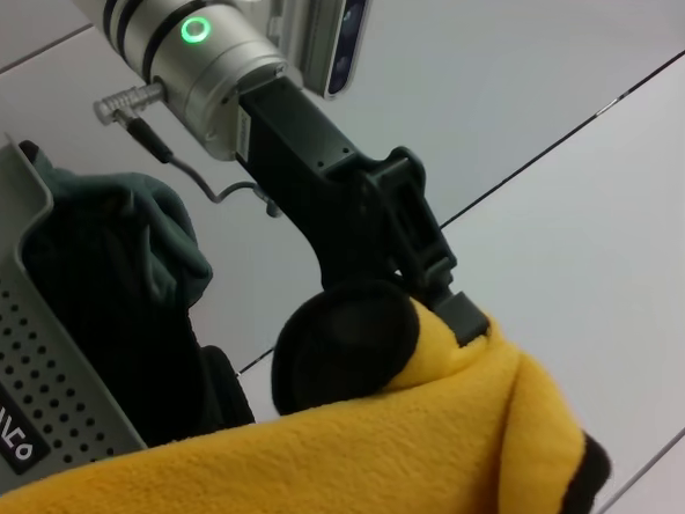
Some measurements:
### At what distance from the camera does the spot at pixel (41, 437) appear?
roughly 40.4 cm

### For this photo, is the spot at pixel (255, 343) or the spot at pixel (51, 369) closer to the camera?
the spot at pixel (51, 369)

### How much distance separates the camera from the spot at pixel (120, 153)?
roughly 67.5 cm

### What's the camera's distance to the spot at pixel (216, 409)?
roughly 45.3 cm

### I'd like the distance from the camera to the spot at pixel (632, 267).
roughly 74.0 cm

